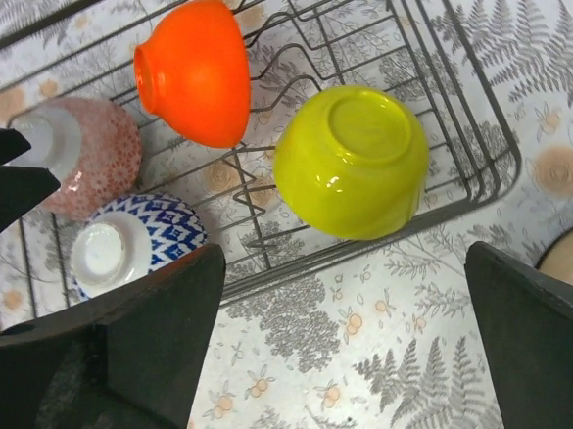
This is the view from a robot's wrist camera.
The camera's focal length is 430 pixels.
Which way, right or left, should you tell someone standing in front of the camera and facing it to turn so the pink speckled bowl at [78, 130] is straight ahead? -> right
With the camera held level facing north, which way from centre lies the pink speckled bowl at [78, 130], east or west? -> west
